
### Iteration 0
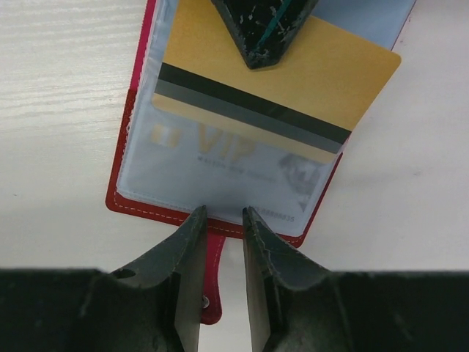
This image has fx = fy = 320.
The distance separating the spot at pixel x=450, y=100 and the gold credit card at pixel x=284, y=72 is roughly 9 centimeters.
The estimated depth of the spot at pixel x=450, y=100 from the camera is 16 centimeters.
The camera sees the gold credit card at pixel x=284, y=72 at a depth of 12 centimeters.

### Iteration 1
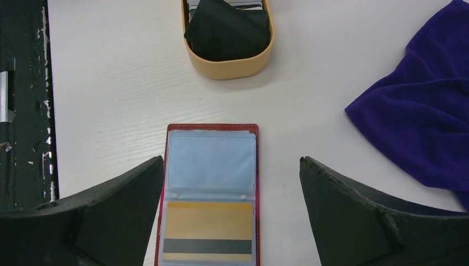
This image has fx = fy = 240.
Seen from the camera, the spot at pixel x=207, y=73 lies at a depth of 28 centimeters.
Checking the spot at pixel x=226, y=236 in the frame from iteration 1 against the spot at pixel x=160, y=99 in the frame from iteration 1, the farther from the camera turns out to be the spot at pixel x=160, y=99 in the frame from iteration 1.
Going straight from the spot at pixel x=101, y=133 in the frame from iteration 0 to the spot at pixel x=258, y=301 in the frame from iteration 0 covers 10 centimeters.
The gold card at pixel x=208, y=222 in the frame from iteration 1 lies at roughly 24 centimeters from the camera.
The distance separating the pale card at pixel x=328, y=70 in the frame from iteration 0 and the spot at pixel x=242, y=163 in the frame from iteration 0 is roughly 5 centimeters.
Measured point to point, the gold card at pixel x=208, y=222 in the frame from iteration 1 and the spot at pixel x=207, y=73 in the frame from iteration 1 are 16 centimeters apart.
